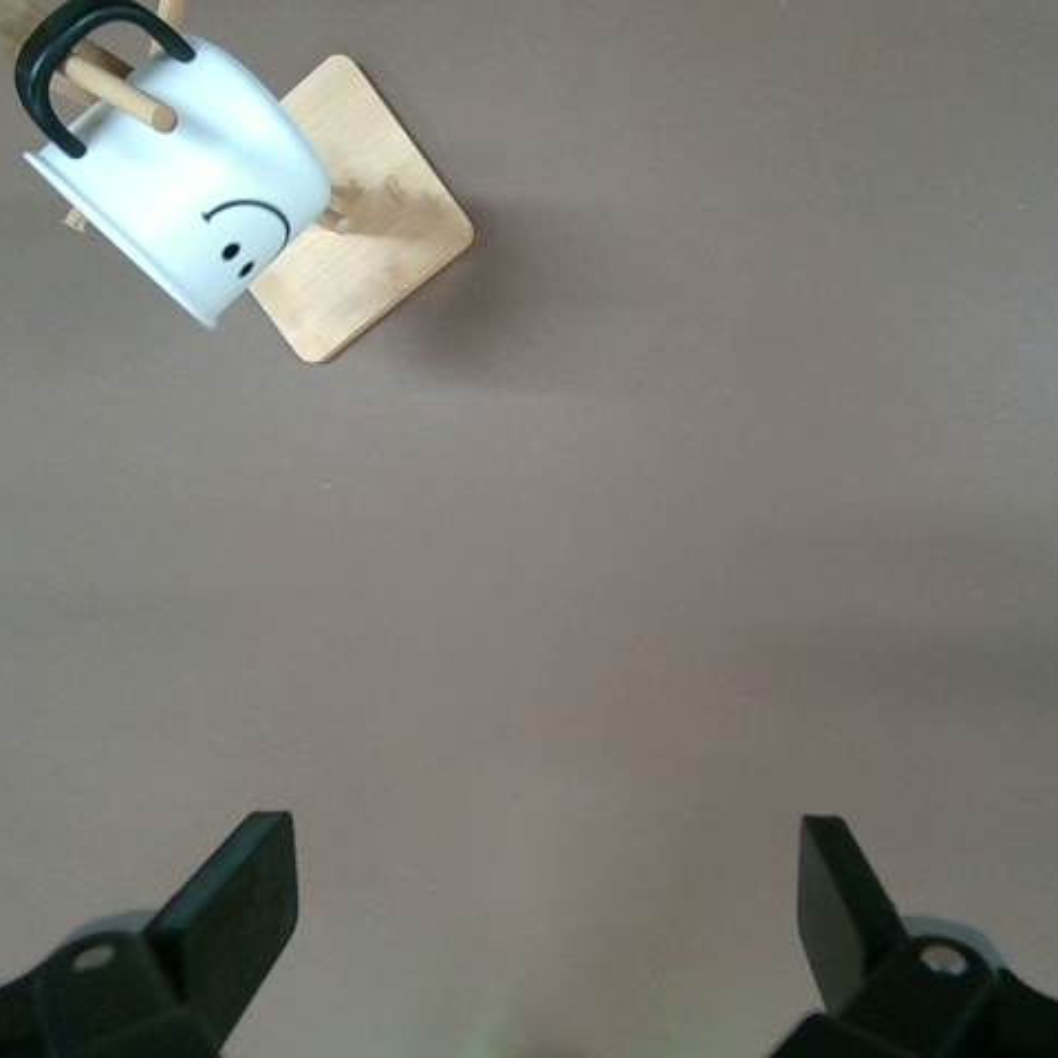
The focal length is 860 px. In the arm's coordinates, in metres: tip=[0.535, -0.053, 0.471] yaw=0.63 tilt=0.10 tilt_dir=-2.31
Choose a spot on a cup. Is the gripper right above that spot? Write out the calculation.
Cup: pixel (179, 190)
Going straight down, the gripper lands at: (651, 552)
Gap right in the image ≈ -0.171 m
Gap up in the image ≈ 0.183 m
Image right, in the arm's axes = (cos(yaw), sin(yaw)) = (cos(0.63), sin(0.63)) = (0.808, 0.589)
Image up, in the arm's axes = (-sin(yaw), cos(yaw)) = (-0.589, 0.808)
Move = gap right × image right + gap up × image up = -0.171 × (0.808, 0.589) + 0.183 × (-0.589, 0.808) = (-0.246, 0.047) m
Goal = tip + move = (0.535, -0.053) + (-0.246, 0.047) = (0.289, -0.006) m
Distance to move = √((-0.246)² + 0.047²) = 0.250 m
Lined up (within 0.02 m)? 0.250 ≥ 0.02, so no
